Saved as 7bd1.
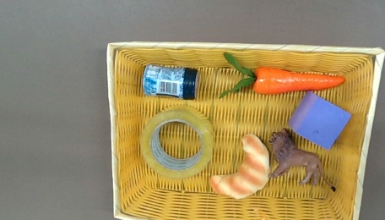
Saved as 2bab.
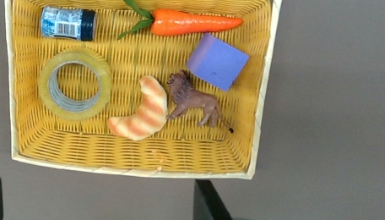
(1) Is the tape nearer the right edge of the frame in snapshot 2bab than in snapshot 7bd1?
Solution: no
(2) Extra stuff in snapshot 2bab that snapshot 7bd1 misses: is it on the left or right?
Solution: right
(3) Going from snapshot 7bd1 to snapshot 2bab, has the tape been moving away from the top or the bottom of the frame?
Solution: the bottom
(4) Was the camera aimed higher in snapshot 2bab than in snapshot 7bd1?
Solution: no
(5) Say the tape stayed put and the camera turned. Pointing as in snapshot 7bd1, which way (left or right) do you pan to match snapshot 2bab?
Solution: right
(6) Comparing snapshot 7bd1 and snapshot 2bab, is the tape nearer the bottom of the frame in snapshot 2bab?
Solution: no
